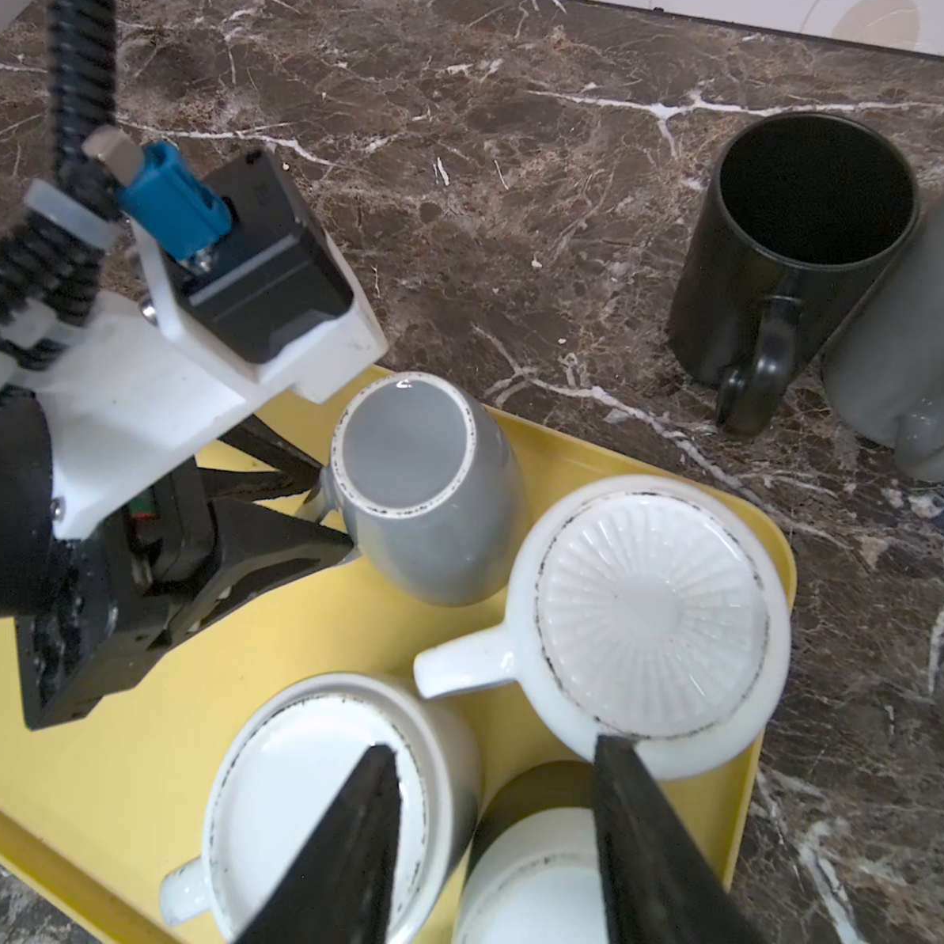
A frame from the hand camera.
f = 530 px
Left or right: which way must the jaws travel to line up with the grey mug at x=425, y=487?
Answer: left
I need the approach-axis distance from the fingertips to the yellow tray at x=9, y=759. (Unit: centimetres)
Answer: 11.1 cm
With 10 cm more along my pointing direction, would I still be short of the white ribbed mug at x=642, y=610?
Answer: no
Looking down the gripper's axis, how far ahead of the tips is the grey mug at x=425, y=487? (Unit: centimetres)
Answer: 9.7 cm
